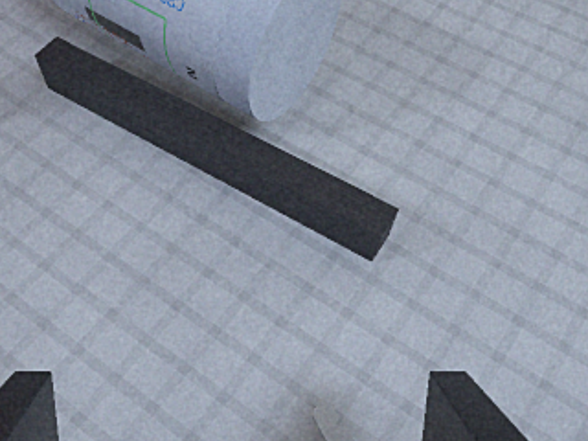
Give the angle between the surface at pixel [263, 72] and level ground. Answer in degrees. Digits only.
90
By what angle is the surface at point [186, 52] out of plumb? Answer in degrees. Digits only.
6
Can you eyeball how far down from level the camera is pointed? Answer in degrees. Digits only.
57
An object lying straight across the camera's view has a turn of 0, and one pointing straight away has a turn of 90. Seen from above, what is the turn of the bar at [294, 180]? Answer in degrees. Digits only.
31
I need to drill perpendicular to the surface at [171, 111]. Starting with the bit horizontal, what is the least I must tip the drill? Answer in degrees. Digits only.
90
